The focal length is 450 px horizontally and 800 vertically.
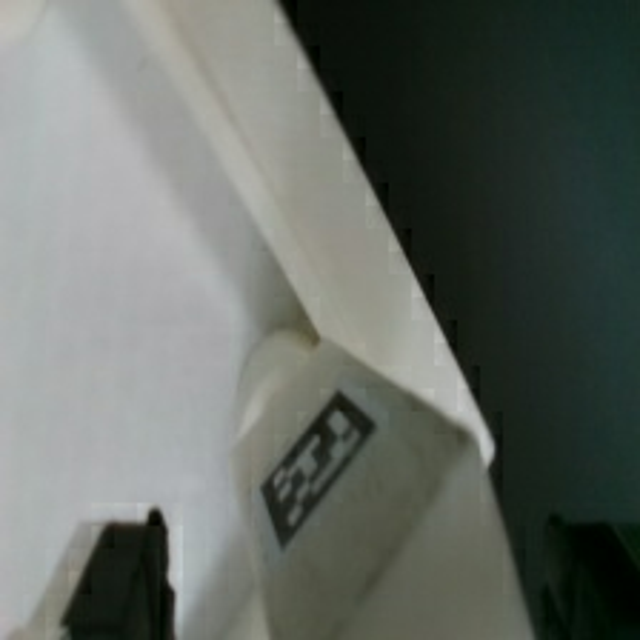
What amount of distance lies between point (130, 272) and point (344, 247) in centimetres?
6.7

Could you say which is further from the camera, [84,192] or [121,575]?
[84,192]

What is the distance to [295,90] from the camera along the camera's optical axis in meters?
0.117

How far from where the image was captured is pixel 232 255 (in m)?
0.144

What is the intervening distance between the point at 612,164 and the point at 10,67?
201 mm

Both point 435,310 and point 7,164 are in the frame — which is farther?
point 435,310

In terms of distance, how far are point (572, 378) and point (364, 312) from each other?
0.328 ft

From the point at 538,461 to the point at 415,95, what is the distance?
9.5cm

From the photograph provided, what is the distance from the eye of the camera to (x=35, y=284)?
13.4cm

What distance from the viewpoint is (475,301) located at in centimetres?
16.5

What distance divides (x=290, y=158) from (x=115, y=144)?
5.5cm

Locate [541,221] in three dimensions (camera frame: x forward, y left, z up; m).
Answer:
(0.167, -0.080, 0.019)

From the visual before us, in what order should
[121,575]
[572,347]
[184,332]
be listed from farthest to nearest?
[572,347], [184,332], [121,575]

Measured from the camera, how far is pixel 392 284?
0.420 ft

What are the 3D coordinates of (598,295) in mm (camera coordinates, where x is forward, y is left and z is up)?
(175, -106, 4)

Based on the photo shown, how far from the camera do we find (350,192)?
0.123 metres

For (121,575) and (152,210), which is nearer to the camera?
(121,575)

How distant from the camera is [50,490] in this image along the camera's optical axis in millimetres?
141

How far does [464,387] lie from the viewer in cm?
13.7

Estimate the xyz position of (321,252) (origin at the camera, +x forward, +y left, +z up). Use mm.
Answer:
(123, 1, 10)

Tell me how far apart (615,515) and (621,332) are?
0.045 meters

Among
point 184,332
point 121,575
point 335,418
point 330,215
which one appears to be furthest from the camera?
point 184,332

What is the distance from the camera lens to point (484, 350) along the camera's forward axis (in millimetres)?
168
